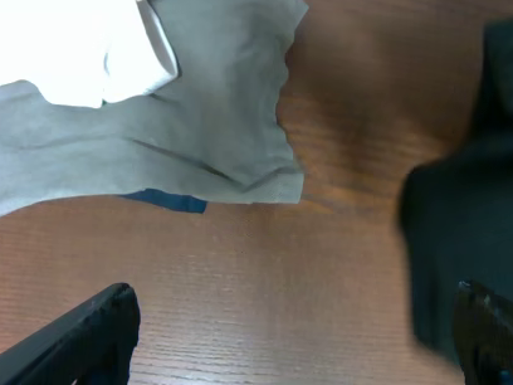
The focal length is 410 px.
end-effector offset to the fabric at x=14, y=30:
left 15.1 centimeters, up 3.8 centimeters, forward 15.4 centimeters
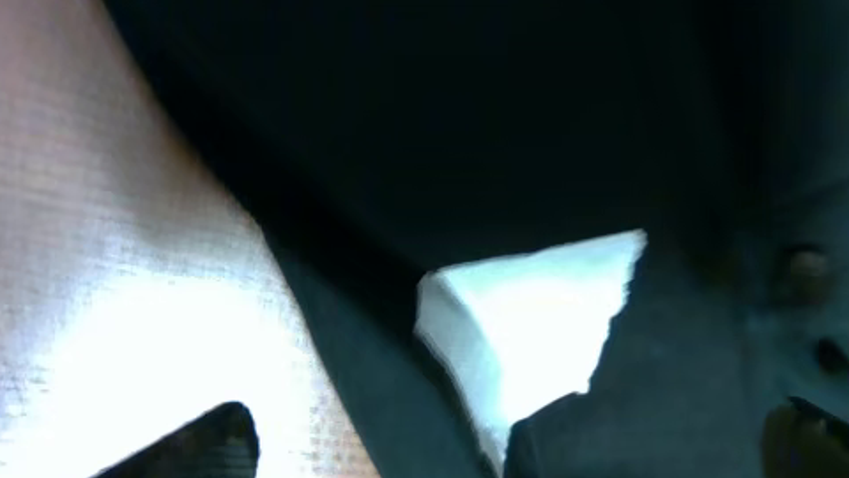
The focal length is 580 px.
end-effector offset to the fabric at x=368, y=25:
left 3.2 centimeters, up 5.6 centimeters, forward 6.6 centimeters
